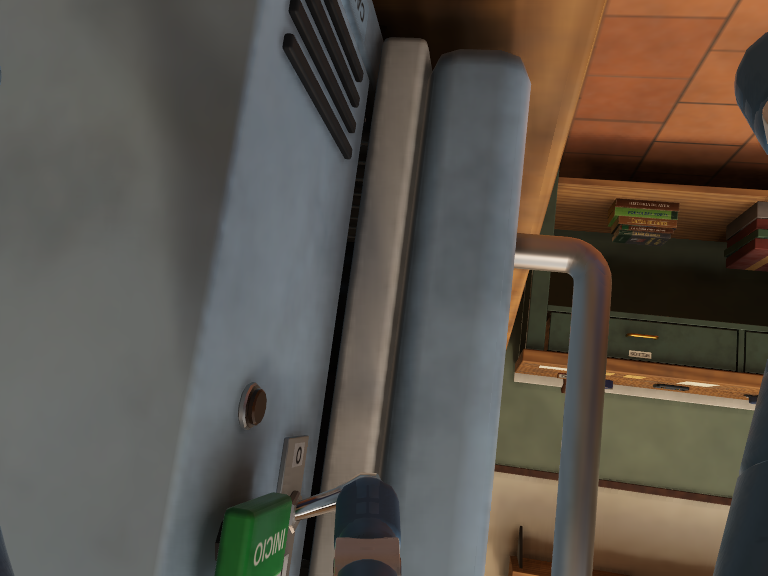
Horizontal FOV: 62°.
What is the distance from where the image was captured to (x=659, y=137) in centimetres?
229.0

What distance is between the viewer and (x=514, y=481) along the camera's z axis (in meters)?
2.680

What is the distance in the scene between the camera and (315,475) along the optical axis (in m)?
0.553

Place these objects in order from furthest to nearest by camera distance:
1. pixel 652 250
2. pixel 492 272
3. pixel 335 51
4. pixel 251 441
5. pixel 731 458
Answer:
pixel 652 250
pixel 731 458
pixel 492 272
pixel 335 51
pixel 251 441

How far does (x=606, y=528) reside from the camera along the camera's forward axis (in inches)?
101.98

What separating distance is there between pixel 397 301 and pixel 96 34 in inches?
5.77

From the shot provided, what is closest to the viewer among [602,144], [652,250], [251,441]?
[251,441]

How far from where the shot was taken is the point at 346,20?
237mm

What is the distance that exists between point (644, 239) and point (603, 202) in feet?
0.662

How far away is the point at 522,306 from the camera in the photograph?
2811 millimetres

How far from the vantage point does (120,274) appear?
0.500ft

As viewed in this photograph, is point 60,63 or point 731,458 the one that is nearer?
point 60,63

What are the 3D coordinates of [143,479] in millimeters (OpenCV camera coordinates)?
(-53, 42, 142)

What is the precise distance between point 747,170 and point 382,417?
2.668m

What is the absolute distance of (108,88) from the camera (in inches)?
6.41

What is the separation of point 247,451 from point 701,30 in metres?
1.859

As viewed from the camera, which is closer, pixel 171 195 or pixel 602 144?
pixel 171 195

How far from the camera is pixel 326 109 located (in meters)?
0.213

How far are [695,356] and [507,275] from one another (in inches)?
81.43

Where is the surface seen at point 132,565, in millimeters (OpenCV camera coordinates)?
(-54, 60, 139)

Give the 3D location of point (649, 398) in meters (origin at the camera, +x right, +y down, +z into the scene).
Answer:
(1.103, 0.459, 2.656)

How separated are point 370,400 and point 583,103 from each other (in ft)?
6.845
